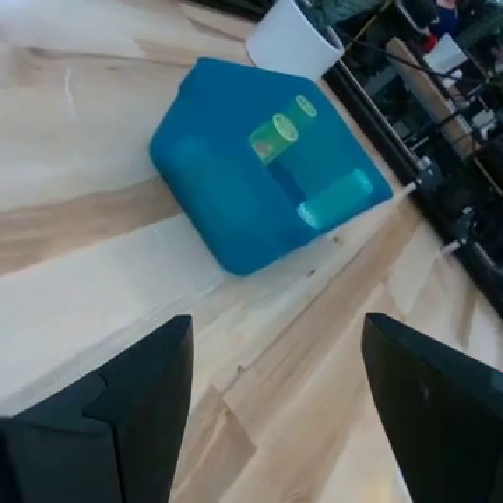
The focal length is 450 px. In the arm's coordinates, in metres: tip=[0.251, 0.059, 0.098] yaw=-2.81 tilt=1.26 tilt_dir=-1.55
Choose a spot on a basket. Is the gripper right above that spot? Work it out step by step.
Basket: pixel (253, 182)
Going straight down, the gripper lands at: (70, 459)
Offset right in the image ≈ 0.036 m
Offset up in the image ≈ 0.142 m
Image right, in the arm's axes = (cos(yaw), sin(yaw)) = (cos(-2.81), sin(-2.81)) = (-0.946, -0.326)
Image up, in the arm's axes = (-sin(yaw), cos(yaw)) = (0.326, -0.946)
Move = offset right × image right + offset up × image up = 0.036 × (-0.946, -0.326) + 0.142 × (0.326, -0.946) = (0.012, -0.146) m
Target = tip + move = (0.251, 0.059) + (0.012, -0.146) = (0.263, -0.087) m
Distance to move = √(0.012² + (-0.146)²) = 0.146 m
Lined up (within 0.02 m)? 0.146 ≥ 0.02, so no
